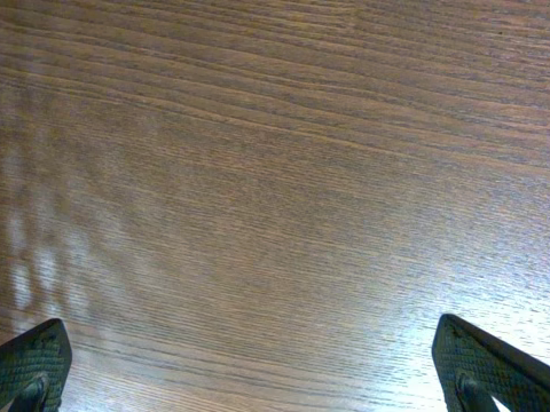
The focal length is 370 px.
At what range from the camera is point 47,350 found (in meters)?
0.082

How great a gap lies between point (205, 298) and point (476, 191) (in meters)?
0.156

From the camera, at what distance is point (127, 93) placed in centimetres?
19.2

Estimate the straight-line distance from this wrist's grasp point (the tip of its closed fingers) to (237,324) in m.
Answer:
0.133

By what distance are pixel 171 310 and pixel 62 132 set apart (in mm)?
122

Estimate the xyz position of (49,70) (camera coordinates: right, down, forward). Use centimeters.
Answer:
(-12.1, -7.3, 19.3)

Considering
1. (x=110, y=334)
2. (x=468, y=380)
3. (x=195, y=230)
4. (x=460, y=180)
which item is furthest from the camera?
(x=110, y=334)

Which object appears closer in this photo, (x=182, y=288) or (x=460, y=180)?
(x=460, y=180)

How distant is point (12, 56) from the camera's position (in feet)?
0.633

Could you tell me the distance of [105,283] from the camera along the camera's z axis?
224 millimetres

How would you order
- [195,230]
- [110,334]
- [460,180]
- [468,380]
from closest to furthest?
1. [468,380]
2. [460,180]
3. [195,230]
4. [110,334]

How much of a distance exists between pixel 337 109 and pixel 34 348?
6.11 inches

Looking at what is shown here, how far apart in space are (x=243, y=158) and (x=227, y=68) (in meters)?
0.046

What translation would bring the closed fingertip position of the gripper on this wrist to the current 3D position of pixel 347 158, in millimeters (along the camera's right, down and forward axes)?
(42, -58, 94)

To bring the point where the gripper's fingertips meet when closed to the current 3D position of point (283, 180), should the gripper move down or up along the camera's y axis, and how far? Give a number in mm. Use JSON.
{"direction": "up", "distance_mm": 47}

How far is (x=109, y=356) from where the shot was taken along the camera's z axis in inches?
9.40

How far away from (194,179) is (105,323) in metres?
0.115

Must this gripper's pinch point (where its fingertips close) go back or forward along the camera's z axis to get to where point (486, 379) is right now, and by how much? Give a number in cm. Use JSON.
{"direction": "back", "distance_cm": 1.8}

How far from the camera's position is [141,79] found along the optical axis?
18.9cm

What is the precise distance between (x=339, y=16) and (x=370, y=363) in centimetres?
18.7

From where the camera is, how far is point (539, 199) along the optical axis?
0.606 ft

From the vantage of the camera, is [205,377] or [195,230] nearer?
[195,230]

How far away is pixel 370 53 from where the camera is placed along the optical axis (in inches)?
6.90

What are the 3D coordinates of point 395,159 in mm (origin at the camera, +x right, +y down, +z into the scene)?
(59, -23, 187)

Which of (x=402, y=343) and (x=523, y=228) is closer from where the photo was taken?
(x=523, y=228)

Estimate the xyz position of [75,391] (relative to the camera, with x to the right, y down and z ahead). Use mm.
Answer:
(-140, 131, 250)

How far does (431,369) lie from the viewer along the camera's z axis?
215 mm
